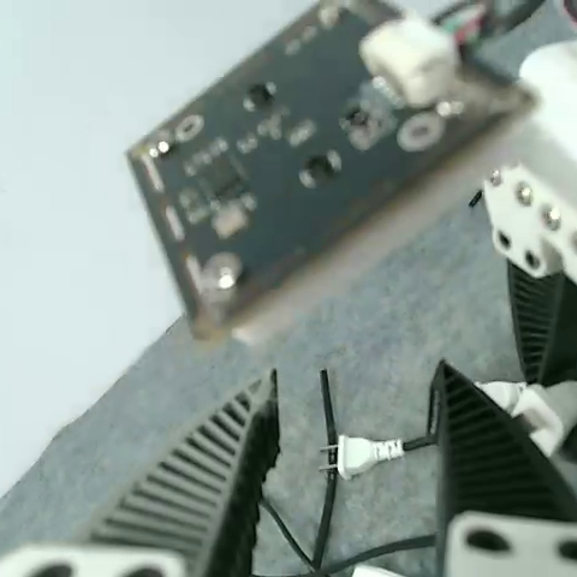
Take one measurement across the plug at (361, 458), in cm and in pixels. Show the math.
Real span ≈ 1.9 cm
Endpoints: (361, 472), (363, 438)
Span in the image = √((363 − 361)² + (472 − 438)²) = 34 px
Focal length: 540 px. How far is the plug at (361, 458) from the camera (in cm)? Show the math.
Depth = focal length × real span ÷ span in the image = 540 × 1.9 ÷ 34 = 30.2 cm
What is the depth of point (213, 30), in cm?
47.7
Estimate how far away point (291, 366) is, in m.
0.402
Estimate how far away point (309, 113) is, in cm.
8.6
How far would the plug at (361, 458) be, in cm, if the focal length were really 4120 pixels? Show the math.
Depth = focal length × real span ÷ span in the image = 4120 × 1.9 ÷ 34 = 230.2 cm
